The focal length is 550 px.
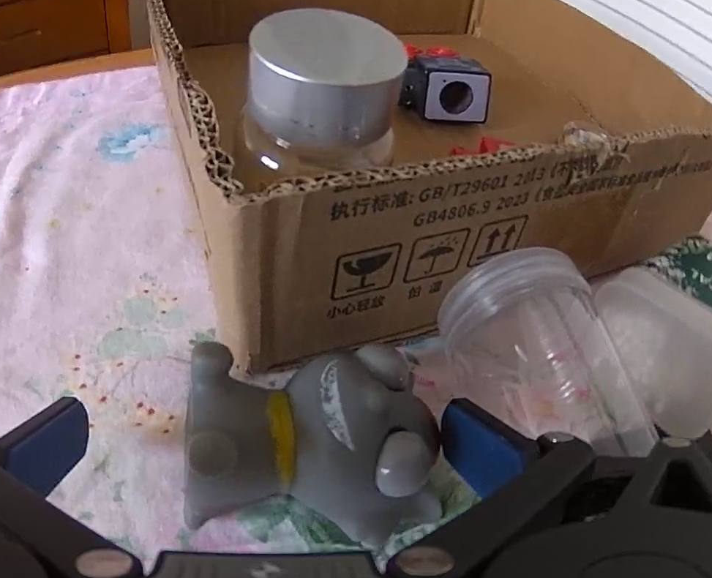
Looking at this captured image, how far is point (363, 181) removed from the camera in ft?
0.429

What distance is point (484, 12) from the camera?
377 millimetres

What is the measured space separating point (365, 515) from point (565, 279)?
90 mm

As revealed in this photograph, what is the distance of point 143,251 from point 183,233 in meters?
0.019

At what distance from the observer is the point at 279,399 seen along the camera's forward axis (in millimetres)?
135

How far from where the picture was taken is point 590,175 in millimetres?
171

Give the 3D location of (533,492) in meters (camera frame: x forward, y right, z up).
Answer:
(0.080, 0.029, -0.032)

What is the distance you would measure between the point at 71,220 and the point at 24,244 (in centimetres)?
2.4

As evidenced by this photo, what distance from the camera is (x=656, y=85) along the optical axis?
255mm

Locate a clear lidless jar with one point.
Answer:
[535, 325]

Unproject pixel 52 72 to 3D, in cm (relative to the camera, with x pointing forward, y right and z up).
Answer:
(30.5, -20.0, 14.7)

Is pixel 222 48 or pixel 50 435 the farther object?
pixel 222 48

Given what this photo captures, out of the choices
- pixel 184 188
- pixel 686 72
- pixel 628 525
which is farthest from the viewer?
pixel 686 72

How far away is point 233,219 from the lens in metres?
0.124

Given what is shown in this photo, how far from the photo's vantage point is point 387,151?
0.144 metres

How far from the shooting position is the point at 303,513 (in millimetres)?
150

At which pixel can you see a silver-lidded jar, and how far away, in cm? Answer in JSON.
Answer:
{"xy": [323, 75], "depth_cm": 11.6}

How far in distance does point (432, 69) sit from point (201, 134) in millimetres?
151

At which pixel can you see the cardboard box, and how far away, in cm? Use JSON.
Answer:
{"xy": [454, 222], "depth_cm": 15.6}

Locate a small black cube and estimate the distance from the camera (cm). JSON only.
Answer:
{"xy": [451, 94], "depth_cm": 26.0}

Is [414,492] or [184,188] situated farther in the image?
[184,188]

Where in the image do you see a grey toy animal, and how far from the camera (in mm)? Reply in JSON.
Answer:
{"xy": [308, 442], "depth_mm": 128}
